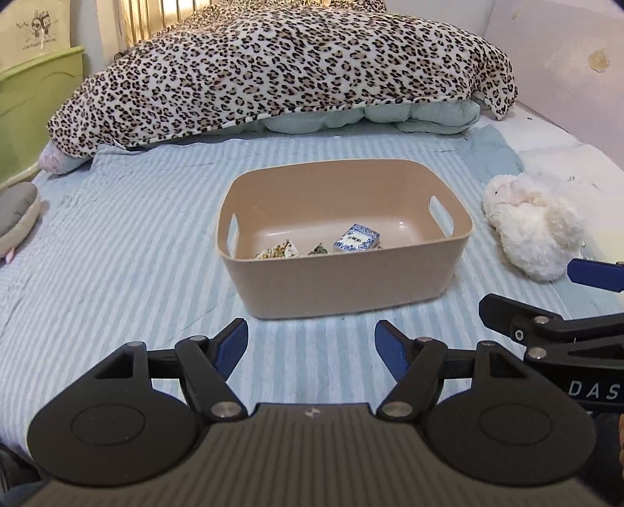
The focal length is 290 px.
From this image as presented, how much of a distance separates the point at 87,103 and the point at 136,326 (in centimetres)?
78.4

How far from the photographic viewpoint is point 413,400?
6.3 centimetres

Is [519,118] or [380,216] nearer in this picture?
[380,216]

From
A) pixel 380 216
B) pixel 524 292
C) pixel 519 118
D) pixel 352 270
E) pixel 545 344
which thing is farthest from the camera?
pixel 519 118

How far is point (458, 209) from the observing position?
0.33m

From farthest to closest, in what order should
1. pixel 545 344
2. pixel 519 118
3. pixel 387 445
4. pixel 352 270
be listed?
1. pixel 519 118
2. pixel 352 270
3. pixel 545 344
4. pixel 387 445

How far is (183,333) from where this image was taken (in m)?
0.33

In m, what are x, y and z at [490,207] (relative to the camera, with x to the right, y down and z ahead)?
(0.320, -0.084, 0.452)

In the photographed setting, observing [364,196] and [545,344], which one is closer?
[545,344]

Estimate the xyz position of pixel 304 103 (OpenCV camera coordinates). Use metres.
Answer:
(-0.025, -0.397, 0.694)

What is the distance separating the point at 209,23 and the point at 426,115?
3.557 ft

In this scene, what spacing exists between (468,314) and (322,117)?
2.109 ft

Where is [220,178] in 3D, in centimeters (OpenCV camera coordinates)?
(-20.4, -16.7, 60.6)

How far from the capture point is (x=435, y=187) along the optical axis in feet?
1.27

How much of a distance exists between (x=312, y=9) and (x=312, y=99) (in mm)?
337

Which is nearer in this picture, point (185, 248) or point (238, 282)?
point (238, 282)

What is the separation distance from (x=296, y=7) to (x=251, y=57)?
290 mm

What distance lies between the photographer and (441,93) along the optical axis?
65.6cm

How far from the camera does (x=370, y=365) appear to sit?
305mm

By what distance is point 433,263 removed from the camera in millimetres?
301

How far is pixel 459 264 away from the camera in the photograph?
406 mm

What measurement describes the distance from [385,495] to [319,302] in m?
0.29

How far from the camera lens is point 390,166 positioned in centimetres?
42.8
